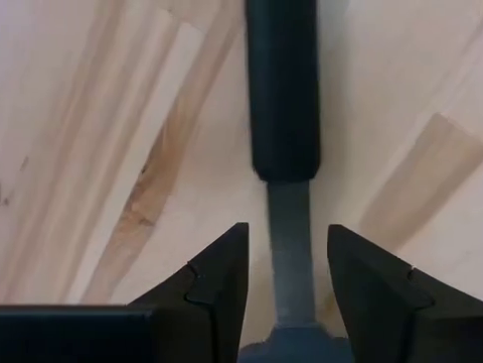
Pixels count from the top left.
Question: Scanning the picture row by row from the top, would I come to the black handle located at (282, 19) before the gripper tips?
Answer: Yes.

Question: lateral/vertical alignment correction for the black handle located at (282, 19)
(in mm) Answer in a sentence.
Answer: Relative to where the gripper currently aims, the black handle lies 2 millimetres left and 70 millimetres up.

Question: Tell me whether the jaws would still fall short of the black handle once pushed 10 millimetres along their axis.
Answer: yes

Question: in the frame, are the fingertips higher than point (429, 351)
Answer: Yes.

